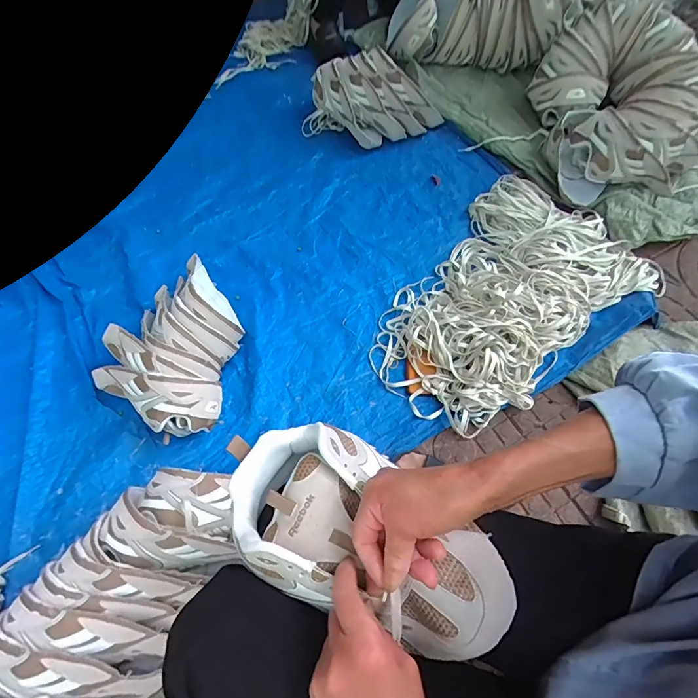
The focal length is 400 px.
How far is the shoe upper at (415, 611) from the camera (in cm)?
33.4
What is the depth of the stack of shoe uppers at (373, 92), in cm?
104.0
